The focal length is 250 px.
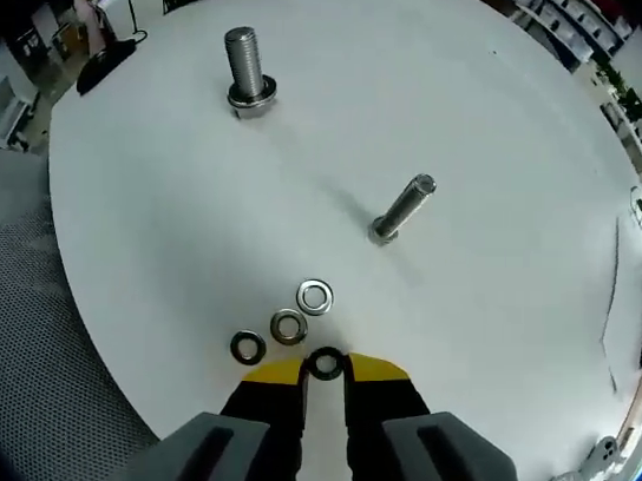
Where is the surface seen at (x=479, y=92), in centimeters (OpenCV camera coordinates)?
(17.0, -16.0, 19.2)

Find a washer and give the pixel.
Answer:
[326, 364]

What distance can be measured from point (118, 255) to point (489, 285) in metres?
0.249

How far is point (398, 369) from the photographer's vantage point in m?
0.085

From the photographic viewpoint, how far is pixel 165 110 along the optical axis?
0.536ft

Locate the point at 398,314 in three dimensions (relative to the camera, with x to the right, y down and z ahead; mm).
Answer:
(43, 40, 129)

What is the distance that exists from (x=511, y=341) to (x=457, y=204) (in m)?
0.105

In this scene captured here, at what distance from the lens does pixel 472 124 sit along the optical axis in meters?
0.174

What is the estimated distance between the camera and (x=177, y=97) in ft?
0.551

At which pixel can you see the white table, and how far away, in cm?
(487, 107), 18.5 cm

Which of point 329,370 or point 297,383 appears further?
point 329,370

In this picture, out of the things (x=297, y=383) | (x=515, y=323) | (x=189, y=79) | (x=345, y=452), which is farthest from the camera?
(x=189, y=79)

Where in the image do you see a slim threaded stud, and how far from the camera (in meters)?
(400, 210), 0.102 meters

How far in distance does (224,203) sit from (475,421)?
21.9 centimetres

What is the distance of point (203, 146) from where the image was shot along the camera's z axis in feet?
0.500

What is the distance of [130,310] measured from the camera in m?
0.120

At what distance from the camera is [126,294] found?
12.2 cm

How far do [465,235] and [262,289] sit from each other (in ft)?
0.426

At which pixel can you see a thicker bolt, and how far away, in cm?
[246, 68], 12.3 cm

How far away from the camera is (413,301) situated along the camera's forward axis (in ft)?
0.430
